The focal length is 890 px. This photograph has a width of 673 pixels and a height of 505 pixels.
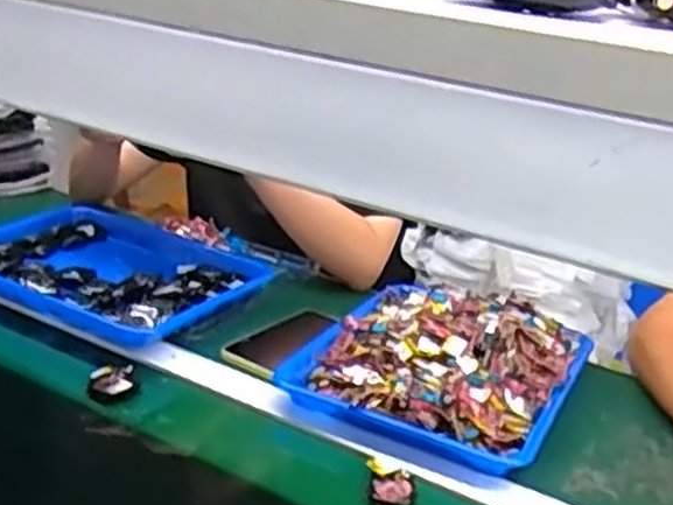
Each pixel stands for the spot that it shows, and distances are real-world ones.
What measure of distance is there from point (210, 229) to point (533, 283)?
619mm

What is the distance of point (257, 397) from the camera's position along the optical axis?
2.699ft

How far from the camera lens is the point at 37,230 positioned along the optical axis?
1.055 metres

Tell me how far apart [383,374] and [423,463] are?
0.357 feet

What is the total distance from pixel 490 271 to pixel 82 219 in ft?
2.410

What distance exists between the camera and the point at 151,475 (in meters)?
1.187

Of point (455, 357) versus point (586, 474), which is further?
point (455, 357)

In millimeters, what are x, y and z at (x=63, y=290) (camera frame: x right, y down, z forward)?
(-282, 40, 919)

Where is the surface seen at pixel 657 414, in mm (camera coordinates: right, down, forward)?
(312, 158, 876)

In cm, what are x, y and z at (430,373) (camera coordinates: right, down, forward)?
(8.8, 11.3, 83.8)

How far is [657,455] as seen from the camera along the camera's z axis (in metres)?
0.806

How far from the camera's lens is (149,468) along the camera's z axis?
3.917ft

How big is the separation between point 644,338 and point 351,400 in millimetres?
326

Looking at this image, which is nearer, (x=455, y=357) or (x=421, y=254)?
(x=455, y=357)

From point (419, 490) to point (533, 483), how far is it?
0.332 feet

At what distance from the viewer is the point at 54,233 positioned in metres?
1.060

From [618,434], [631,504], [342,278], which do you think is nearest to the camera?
[631,504]

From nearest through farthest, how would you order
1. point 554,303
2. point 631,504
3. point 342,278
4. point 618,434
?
point 631,504
point 618,434
point 342,278
point 554,303

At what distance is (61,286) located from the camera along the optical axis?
3.056ft

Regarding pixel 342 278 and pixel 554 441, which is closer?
pixel 554 441

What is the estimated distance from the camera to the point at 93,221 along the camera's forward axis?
1112 mm

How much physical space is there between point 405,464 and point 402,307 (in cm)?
25.5

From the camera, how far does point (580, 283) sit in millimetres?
1574
